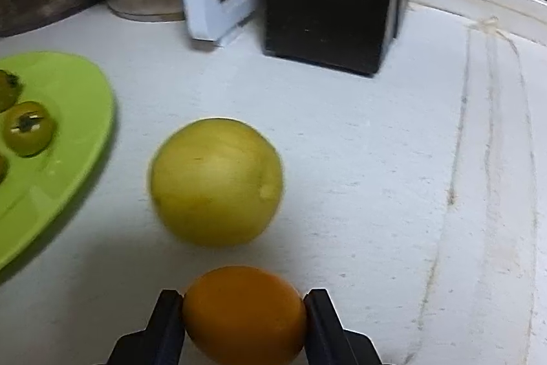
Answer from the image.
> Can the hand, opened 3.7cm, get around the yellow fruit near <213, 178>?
No
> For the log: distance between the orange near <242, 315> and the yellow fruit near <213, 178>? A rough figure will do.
5cm
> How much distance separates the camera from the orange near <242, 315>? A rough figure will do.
10cm
